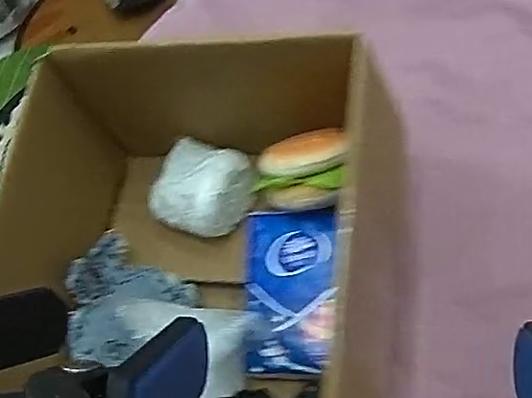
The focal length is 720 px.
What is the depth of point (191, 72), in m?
0.30
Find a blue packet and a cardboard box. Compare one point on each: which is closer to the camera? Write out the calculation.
Blue packet: pixel (291, 247), depth ≈ 30.4 cm
Cardboard box: pixel (105, 109), depth ≈ 33.7 cm
Compare the depths: 30.4 < 33.7
Closer to the camera: blue packet
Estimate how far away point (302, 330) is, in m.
0.29
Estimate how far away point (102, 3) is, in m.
1.13
